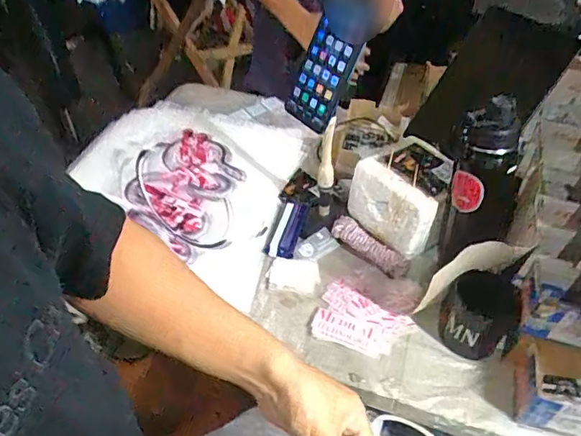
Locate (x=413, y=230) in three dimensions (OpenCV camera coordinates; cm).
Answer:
(18.3, 1.9, 74.1)

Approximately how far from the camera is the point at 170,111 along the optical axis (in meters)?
1.084

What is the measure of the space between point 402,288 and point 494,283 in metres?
0.137

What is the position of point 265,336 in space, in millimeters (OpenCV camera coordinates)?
(-23, 108, 451)

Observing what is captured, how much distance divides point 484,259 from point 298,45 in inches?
25.87

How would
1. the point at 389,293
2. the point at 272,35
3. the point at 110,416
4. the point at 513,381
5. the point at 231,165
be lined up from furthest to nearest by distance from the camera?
the point at 272,35 > the point at 231,165 > the point at 389,293 > the point at 513,381 > the point at 110,416

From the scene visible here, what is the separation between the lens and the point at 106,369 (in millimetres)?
417

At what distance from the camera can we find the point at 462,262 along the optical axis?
0.624 metres

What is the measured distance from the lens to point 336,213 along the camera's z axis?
0.844m

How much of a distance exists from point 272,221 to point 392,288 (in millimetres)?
238

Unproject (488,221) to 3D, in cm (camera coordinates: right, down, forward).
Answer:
(30.5, 0.5, 76.3)

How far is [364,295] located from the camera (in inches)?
29.76

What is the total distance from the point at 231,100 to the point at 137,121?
233 millimetres

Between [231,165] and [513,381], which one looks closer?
[513,381]

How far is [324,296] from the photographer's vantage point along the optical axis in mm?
746

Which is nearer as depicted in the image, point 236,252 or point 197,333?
point 197,333

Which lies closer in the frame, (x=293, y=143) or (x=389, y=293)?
(x=389, y=293)

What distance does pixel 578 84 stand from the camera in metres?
0.895

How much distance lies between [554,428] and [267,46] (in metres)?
0.982

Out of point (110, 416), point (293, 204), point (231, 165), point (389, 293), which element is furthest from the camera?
point (231, 165)

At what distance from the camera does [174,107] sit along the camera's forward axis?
1090 millimetres

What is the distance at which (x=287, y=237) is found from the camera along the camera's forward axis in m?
0.811

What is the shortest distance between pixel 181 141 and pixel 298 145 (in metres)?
0.240
